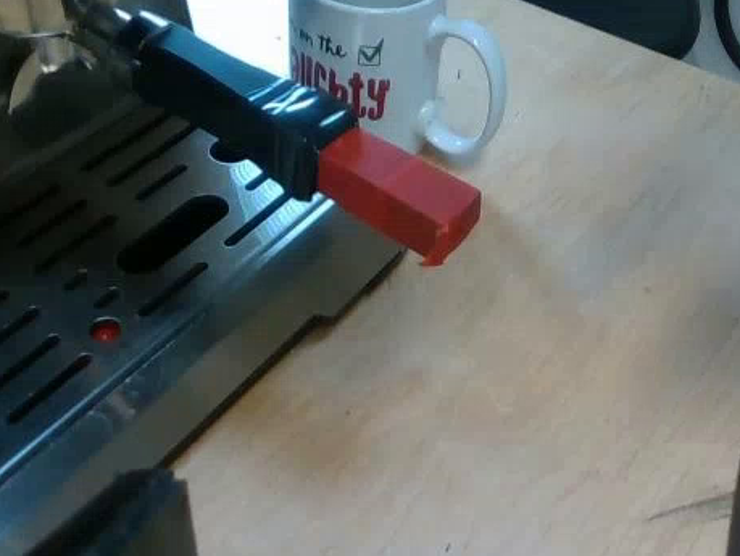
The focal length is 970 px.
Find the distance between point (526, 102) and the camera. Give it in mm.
591

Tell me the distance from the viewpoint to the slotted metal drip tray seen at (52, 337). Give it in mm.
365

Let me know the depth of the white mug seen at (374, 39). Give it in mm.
480

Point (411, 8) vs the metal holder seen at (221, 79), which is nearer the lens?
metal holder seen at (221, 79)

